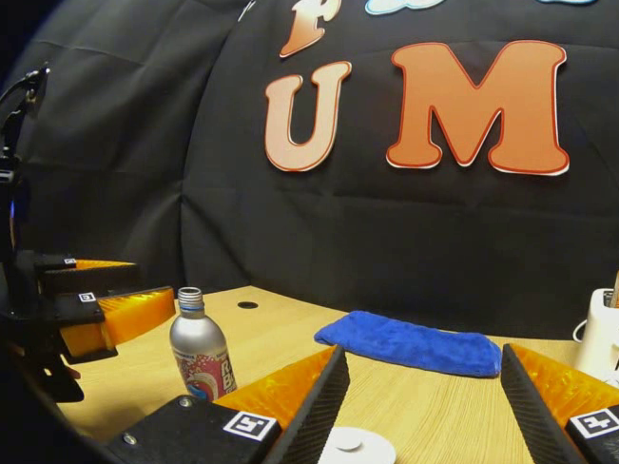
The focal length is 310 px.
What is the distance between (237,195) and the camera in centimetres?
104.1

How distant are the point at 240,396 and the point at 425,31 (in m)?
0.809

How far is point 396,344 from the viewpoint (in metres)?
0.564

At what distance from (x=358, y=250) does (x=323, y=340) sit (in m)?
0.262

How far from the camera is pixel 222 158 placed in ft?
3.596

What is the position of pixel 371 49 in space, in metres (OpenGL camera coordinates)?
(0.116, 0.539, -0.654)

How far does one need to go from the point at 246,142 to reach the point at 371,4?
639 millimetres

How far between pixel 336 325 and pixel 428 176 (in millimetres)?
436

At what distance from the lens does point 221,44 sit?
1138 mm

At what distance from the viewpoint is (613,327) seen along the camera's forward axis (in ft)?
0.731

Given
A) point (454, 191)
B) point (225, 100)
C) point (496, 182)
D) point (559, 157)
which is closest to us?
point (559, 157)

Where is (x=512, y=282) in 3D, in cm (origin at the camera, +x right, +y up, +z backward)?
(39.7, -12.6, -50.2)

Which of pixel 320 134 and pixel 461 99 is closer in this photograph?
pixel 461 99

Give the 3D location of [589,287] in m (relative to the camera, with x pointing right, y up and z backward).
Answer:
(0.519, -0.139, -0.388)

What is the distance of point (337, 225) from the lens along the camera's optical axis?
766 mm

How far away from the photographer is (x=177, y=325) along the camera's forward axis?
12.17 inches

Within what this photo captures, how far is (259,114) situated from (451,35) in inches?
25.76

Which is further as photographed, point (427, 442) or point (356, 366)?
point (356, 366)

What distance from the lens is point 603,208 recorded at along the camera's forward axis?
345mm

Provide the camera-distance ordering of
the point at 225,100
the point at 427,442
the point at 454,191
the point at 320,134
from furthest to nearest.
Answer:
the point at 225,100
the point at 320,134
the point at 454,191
the point at 427,442

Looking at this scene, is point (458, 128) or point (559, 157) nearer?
point (559, 157)

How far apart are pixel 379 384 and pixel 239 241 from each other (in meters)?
0.734

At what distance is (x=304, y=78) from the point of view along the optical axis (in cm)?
81.2
